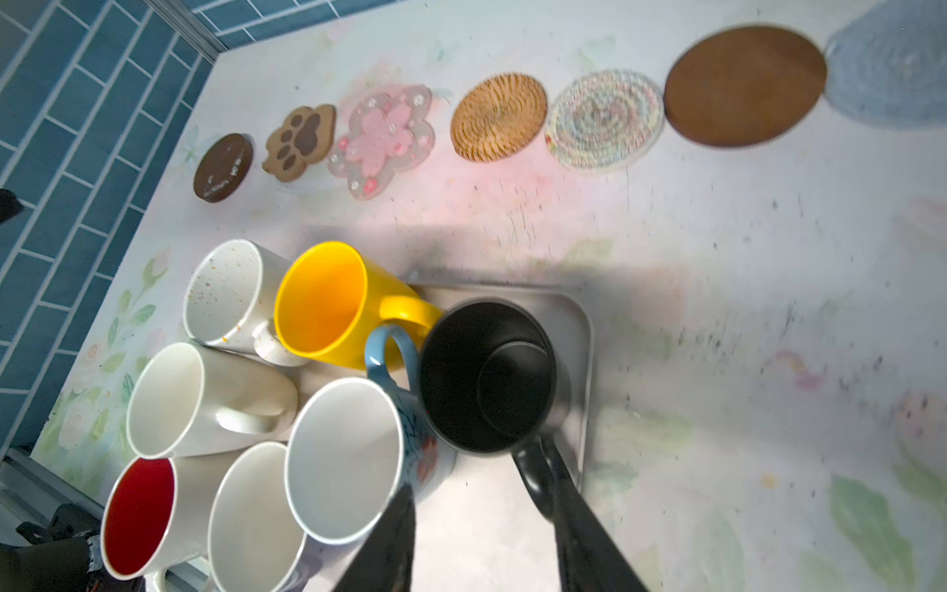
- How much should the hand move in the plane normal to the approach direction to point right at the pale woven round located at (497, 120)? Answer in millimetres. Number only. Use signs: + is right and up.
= (19, 96)
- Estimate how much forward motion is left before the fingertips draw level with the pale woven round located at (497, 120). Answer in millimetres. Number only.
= 346
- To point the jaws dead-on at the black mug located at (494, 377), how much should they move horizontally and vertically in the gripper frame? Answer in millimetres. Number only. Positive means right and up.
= (13, -83)
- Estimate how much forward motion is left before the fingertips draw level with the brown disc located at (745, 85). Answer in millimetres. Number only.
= 263
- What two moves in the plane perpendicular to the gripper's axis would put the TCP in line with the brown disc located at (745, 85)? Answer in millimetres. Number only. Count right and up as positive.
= (219, 119)
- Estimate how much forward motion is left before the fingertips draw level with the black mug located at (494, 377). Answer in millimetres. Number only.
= 159
